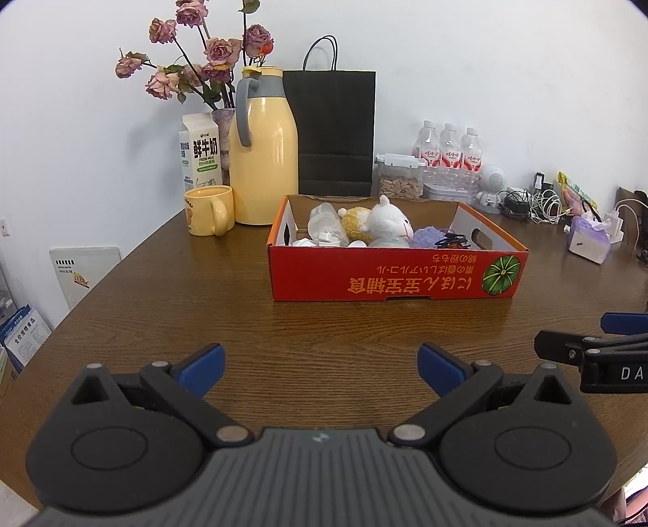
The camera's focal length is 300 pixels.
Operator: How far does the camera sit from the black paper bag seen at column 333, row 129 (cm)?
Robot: 62.8 cm
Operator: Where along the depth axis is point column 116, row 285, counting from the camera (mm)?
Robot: 369 mm
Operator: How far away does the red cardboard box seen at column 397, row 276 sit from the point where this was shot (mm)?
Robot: 334 mm
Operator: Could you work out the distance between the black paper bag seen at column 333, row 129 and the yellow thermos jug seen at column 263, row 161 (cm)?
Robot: 20.6 cm
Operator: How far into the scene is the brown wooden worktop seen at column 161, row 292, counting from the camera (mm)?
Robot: 361 mm
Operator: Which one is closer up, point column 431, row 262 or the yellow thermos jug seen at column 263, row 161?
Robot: point column 431, row 262
